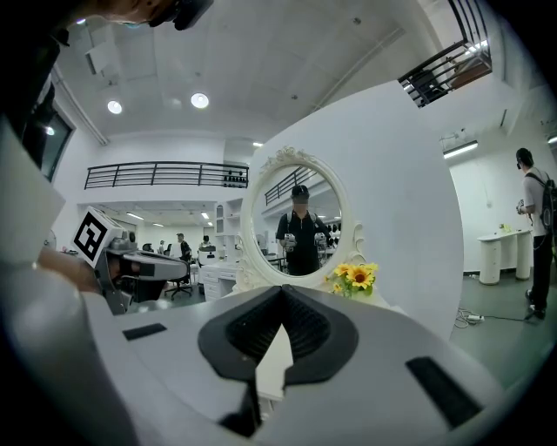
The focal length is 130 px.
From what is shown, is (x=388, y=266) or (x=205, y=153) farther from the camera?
(x=205, y=153)

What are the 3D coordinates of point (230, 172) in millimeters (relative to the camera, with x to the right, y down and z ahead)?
(-1677, -1613, 3945)

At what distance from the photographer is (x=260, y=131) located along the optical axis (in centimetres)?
445.5

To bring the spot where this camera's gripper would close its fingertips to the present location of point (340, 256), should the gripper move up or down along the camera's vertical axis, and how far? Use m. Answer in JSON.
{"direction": "down", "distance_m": 0.092}

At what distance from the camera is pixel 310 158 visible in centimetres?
58.4

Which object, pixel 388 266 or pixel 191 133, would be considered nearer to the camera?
pixel 388 266

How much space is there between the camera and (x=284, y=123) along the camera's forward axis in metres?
4.952

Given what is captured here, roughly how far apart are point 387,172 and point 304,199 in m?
0.441

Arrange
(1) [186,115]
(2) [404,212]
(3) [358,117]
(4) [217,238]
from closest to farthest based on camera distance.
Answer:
(2) [404,212] < (3) [358,117] < (4) [217,238] < (1) [186,115]

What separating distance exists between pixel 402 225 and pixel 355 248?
247mm

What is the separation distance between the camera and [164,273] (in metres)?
0.140

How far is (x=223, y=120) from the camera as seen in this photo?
3682 millimetres

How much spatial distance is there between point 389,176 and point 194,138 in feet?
17.610

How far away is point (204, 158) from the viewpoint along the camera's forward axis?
3686mm

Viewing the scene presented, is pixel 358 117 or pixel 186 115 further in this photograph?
pixel 186 115

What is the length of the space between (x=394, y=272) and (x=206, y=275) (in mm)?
2301

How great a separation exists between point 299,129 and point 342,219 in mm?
1344

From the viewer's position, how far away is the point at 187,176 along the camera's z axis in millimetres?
3327

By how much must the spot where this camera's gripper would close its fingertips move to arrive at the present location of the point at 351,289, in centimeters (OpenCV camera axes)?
(23.0, 16.6, 26.2)

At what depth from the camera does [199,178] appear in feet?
11.291

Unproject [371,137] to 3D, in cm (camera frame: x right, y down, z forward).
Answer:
(51.8, -49.2, 59.9)

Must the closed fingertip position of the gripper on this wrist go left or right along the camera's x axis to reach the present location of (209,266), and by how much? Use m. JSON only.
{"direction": "left", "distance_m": 1.140}

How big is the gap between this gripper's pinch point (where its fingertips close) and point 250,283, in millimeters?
591

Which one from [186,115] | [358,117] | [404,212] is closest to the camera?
[404,212]

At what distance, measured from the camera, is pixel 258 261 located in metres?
0.626

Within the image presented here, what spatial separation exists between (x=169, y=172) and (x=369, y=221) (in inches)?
187.33

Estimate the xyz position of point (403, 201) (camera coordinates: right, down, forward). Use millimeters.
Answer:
(544, -91, 462)
